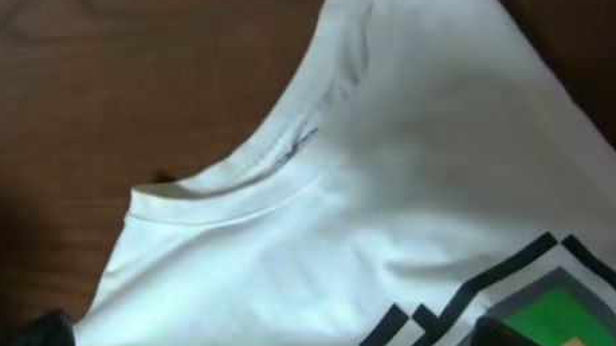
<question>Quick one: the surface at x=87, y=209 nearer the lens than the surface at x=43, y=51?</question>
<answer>yep</answer>
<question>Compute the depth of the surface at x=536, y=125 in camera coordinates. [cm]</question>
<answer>The surface at x=536, y=125 sits about 20.3 cm away.</answer>
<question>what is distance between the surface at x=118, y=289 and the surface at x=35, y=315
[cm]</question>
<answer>Just about 7.2 cm.</answer>
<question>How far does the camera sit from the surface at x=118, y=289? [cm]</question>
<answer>I'd estimate 24.9 cm.</answer>
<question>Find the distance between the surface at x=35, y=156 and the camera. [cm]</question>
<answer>That's 29.7 cm.</answer>
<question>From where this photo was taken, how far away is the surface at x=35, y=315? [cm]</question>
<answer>Depth: 26.7 cm.</answer>
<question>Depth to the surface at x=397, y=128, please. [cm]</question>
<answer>Roughly 22.2 cm from the viewpoint.</answer>
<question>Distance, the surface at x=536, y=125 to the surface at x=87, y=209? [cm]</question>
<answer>Roughly 25.8 cm in a straight line.</answer>
